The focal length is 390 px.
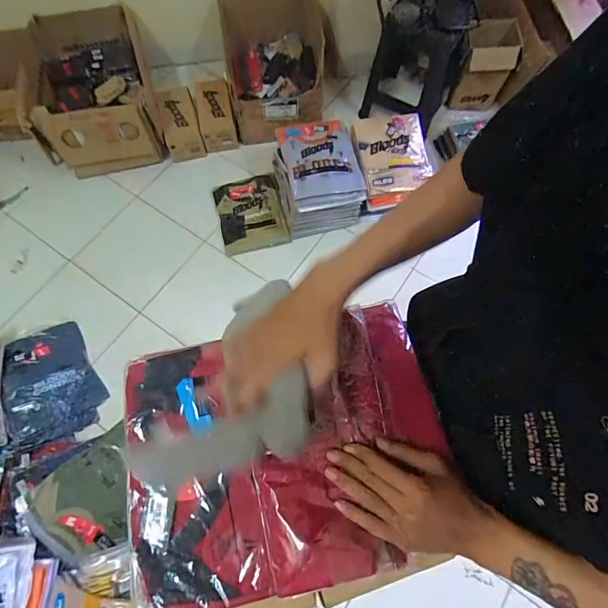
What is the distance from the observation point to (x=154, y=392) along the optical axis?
0.488 meters

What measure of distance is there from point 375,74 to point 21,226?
1.680 metres

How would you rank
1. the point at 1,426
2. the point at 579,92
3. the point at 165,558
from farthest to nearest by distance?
the point at 1,426
the point at 165,558
the point at 579,92

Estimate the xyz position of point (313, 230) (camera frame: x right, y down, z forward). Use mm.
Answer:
(39, -304, 1623)

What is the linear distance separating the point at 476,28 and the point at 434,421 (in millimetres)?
1728

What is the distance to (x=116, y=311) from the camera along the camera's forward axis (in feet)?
5.203

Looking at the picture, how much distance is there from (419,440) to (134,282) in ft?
4.889

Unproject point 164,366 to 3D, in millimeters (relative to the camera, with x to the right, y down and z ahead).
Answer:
(-178, 80, 499)

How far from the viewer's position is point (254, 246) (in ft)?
5.341

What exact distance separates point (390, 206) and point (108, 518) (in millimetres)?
1473

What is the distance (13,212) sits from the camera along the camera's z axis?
1.740 meters

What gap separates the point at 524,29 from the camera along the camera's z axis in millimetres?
1635

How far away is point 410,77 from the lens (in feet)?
6.182

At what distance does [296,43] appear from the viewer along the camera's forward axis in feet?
6.135

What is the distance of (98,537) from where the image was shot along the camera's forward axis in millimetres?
1194

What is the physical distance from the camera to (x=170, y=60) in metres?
1.933

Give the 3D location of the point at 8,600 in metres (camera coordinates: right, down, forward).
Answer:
(-0.788, 0.792, 1.043)

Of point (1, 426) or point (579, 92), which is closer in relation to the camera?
point (579, 92)

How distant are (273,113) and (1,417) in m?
1.527

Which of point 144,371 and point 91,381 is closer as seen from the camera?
point 144,371

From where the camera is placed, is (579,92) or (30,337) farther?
(30,337)

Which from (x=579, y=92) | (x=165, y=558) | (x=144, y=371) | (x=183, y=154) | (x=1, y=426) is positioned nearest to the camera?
(x=579, y=92)

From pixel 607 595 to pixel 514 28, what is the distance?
1.975 metres
